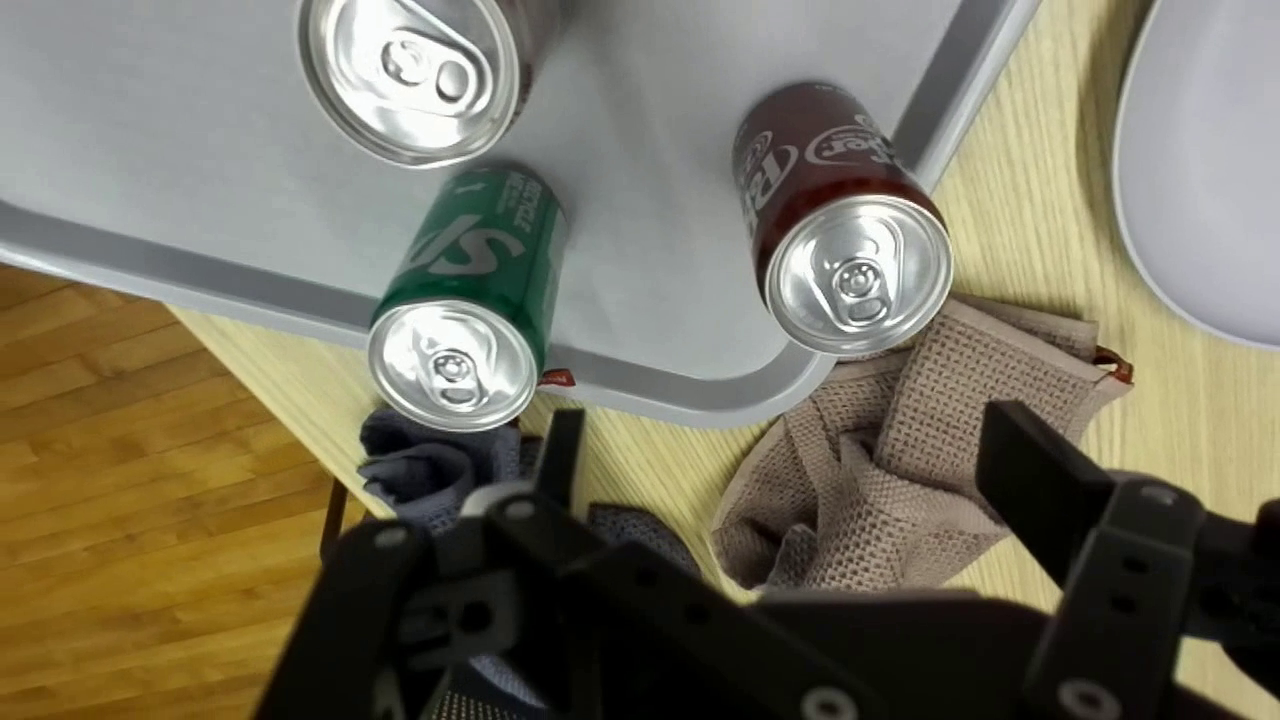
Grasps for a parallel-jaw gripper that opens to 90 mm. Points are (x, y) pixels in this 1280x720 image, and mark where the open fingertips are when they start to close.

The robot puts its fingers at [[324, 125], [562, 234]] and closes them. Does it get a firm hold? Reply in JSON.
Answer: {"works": false, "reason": "misses"}

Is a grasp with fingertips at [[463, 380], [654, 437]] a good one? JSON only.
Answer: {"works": false, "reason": "finger_hits_object"}

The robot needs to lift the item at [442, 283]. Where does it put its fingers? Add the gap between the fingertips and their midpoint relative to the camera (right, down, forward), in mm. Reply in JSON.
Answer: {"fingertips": [[360, 274], [574, 349]], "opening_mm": 77, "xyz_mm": [-61, -13, 255]}

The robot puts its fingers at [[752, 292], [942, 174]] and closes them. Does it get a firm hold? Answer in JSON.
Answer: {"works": true}

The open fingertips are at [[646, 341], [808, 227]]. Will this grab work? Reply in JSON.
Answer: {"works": false, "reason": "finger_hits_object"}

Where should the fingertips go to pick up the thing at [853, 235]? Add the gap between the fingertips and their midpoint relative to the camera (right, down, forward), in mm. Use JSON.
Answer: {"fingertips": [[729, 284], [957, 177]], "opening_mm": 77, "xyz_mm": [61, -38, 234]}

